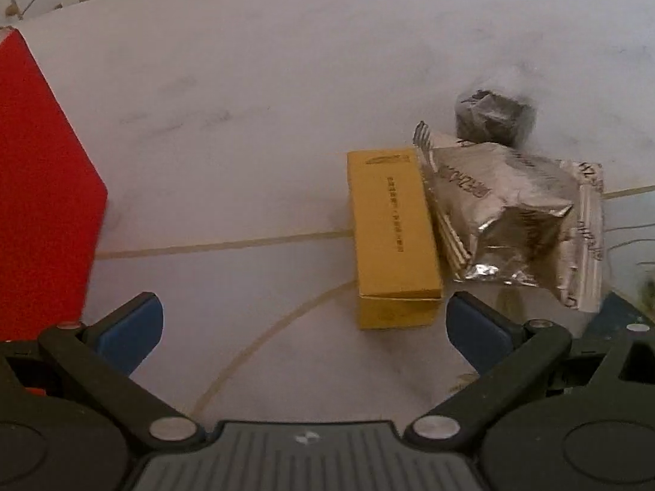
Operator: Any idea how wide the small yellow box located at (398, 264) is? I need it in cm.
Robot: 2.9
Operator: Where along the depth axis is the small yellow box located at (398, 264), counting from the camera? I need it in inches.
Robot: 6.1
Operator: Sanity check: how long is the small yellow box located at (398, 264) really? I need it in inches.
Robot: 2.8
